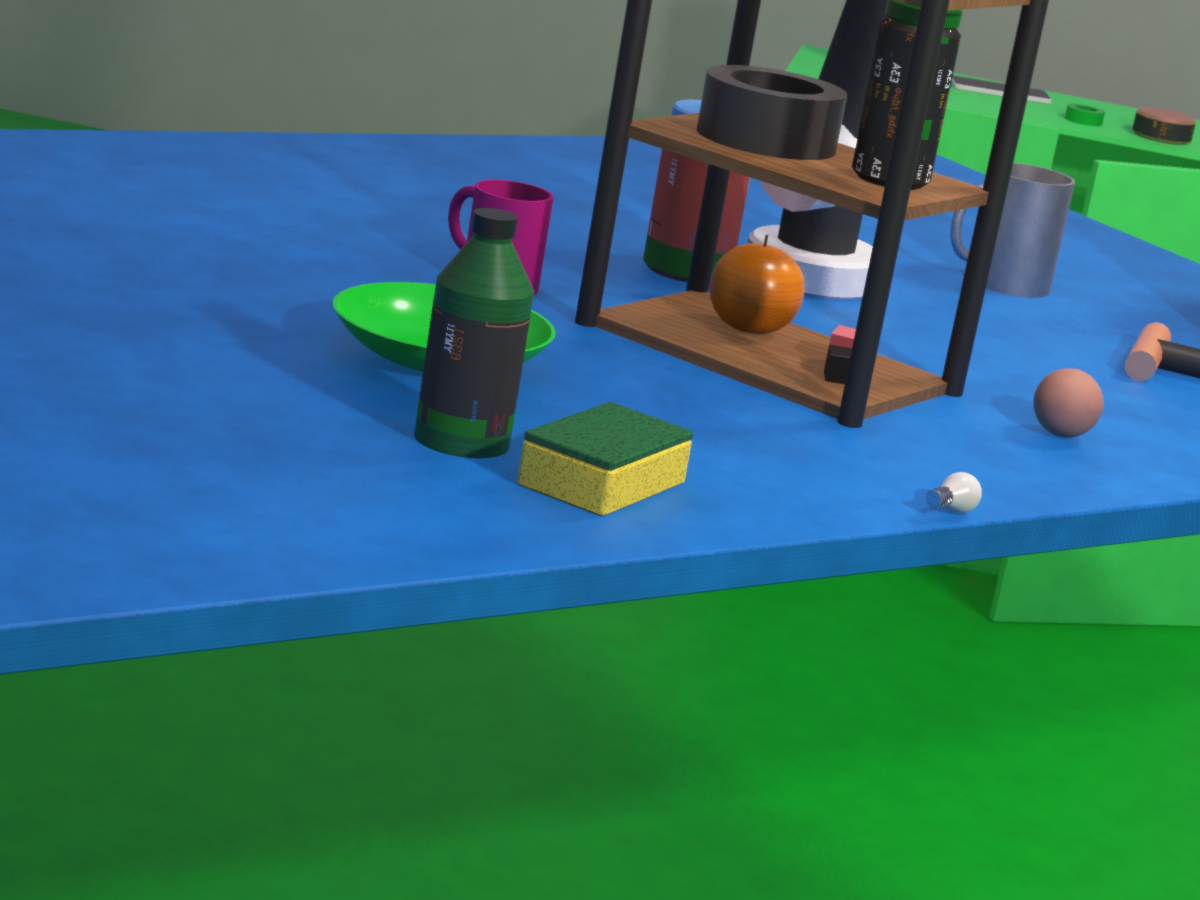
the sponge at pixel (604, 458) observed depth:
1.7 meters
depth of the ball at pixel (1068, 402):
2.0 meters
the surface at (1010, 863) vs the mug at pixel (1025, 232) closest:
The mug at pixel (1025, 232)
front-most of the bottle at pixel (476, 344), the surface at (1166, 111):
The bottle at pixel (476, 344)
